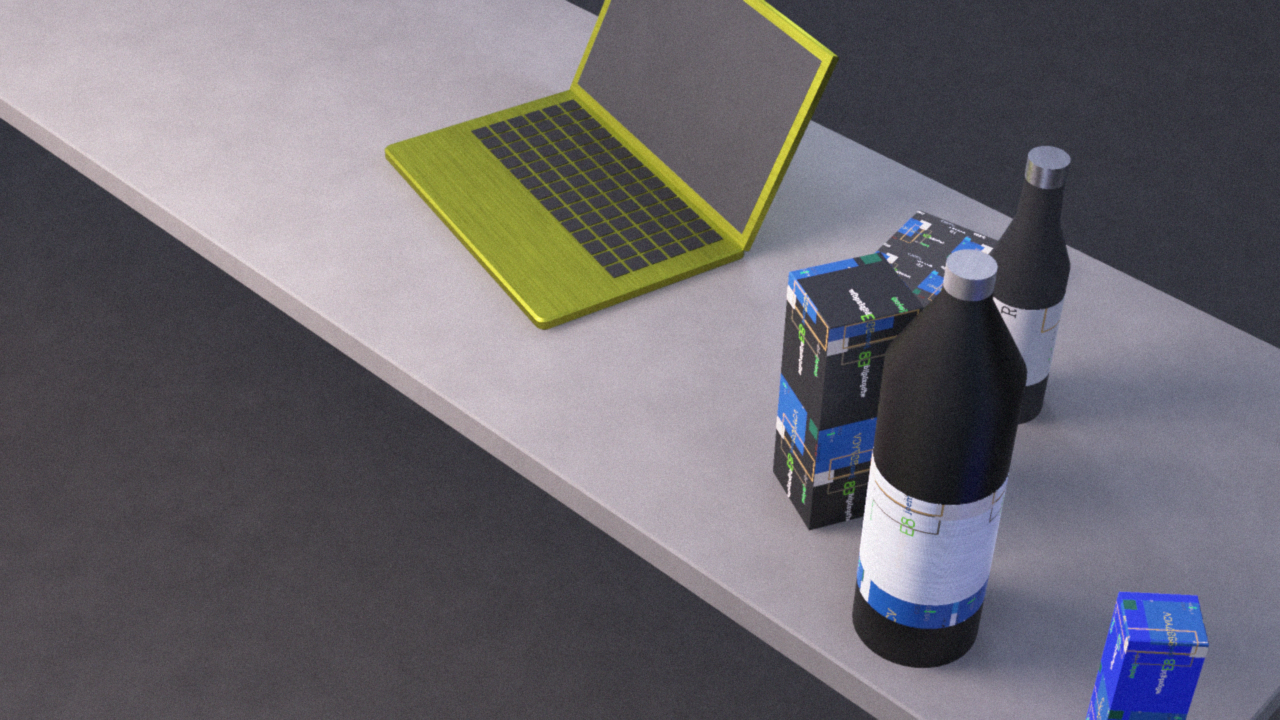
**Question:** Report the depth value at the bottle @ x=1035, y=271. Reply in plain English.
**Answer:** Close to 4.5ft.

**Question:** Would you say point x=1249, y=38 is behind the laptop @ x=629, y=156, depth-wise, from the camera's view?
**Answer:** Yep

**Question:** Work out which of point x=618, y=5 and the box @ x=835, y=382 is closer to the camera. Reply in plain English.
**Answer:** The closer one is the box @ x=835, y=382.

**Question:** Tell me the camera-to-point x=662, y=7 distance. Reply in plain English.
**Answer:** Point x=662, y=7 sits about 5.6ft away.

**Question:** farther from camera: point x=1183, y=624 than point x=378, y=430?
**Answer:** Nope

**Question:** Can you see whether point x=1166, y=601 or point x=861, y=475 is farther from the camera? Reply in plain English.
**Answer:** That's point x=861, y=475.

